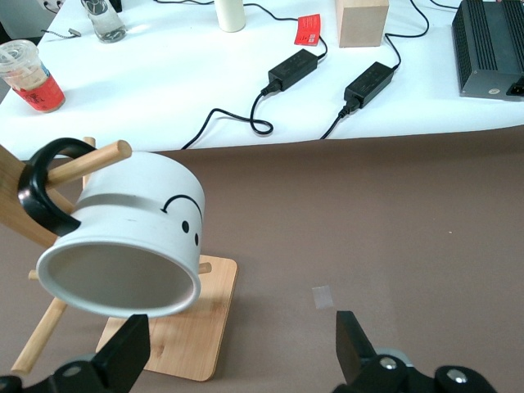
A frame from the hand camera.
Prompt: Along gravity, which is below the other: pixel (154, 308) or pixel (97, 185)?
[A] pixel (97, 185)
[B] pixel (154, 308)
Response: B

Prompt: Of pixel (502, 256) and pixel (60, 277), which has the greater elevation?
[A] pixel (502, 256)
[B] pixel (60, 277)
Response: B

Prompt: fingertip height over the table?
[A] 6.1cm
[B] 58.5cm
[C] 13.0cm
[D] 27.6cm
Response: D

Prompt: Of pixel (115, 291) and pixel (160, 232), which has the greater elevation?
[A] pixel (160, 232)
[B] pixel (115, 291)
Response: A

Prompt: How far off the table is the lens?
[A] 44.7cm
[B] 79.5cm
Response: A

